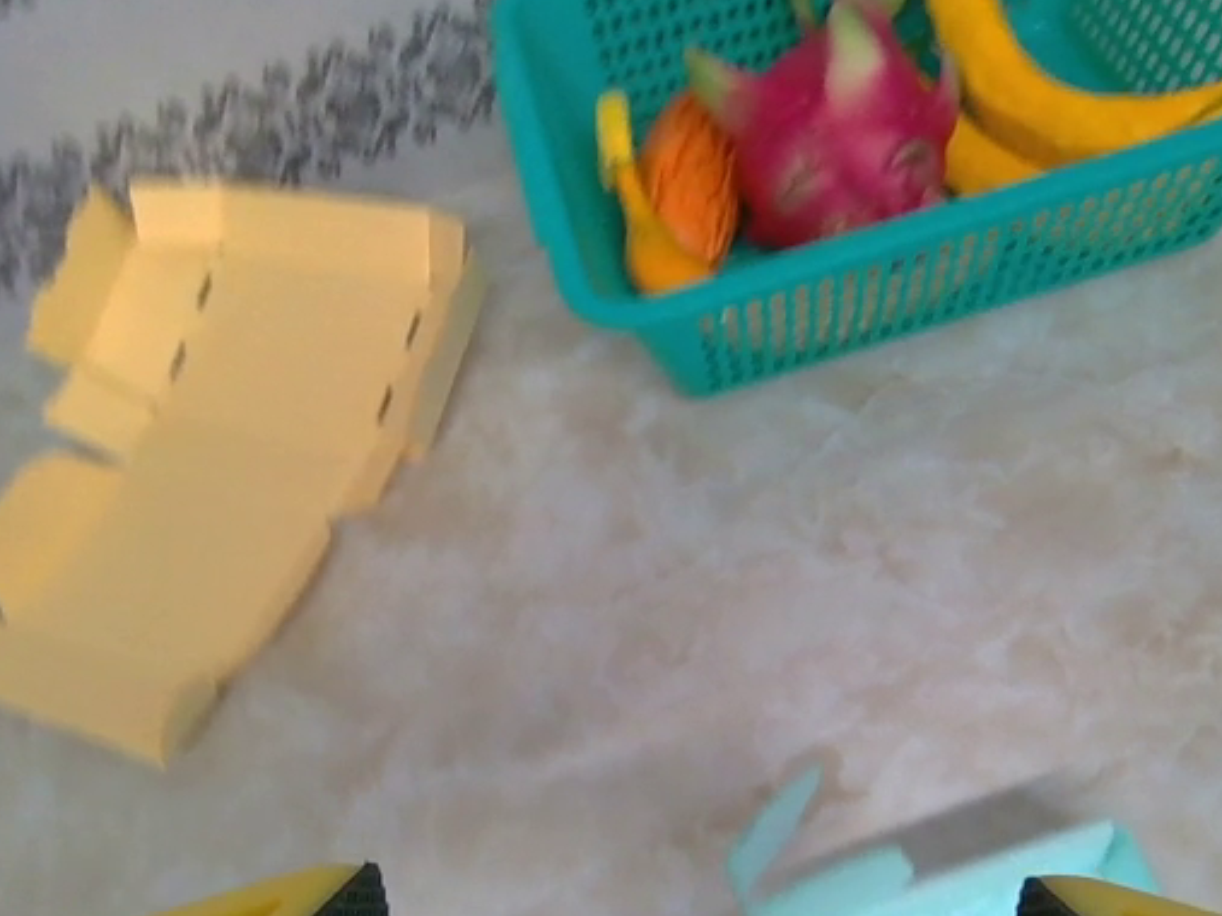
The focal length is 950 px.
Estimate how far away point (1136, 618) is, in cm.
38.6
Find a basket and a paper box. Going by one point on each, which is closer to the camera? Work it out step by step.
Basket: pixel (888, 263), depth ≈ 39.5 cm
Paper box: pixel (261, 345), depth ≈ 53.1 cm
Compare the depths: 39.5 < 53.1
Answer: basket
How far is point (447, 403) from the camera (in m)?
0.504
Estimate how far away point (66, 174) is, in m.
0.509
